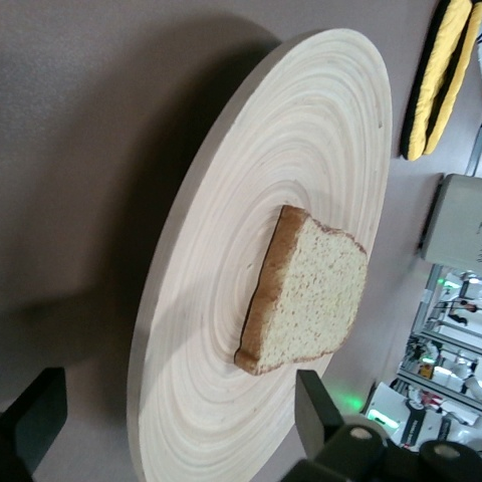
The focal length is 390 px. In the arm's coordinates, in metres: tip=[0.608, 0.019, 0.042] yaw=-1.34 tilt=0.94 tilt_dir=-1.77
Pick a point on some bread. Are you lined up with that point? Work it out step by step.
Bread: pixel (307, 295)
Going straight down, the gripper lands at: (154, 376)
Error right in the image ≈ 0.157 m
Error up in the image ≈ -0.036 m (as if seen from straight overhead; perspective puts the point's pixel above the landing spot)
Image right, in the arm's axes = (cos(yaw), sin(yaw)) = (cos(-1.34), sin(-1.34)) = (0.229, -0.973)
Image up, in the arm's axes = (-sin(yaw), cos(yaw)) = (0.973, 0.229)
Move = error right · image right + error up · image up = 0.157 · (0.229, -0.973) + (-0.036) · (0.973, 0.229) = (0.001, -0.161) m
New position = tip + move = (0.608, 0.019) + (0.001, -0.161) = (0.609, -0.142) m
Distance to move = √(0.001² + (-0.161)²) = 0.161 m
Lined up (within 0.02 m)? 0.161 ≥ 0.02, so no
